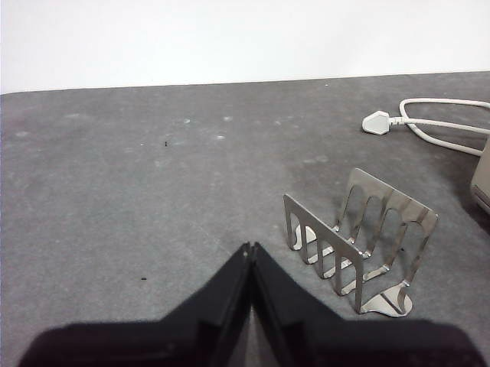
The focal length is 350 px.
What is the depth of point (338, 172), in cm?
41.8
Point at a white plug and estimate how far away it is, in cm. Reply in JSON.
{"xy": [377, 121], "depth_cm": 50.5}
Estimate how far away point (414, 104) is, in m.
0.613
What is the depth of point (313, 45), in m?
0.711
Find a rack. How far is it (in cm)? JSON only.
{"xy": [360, 238], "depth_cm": 31.7}
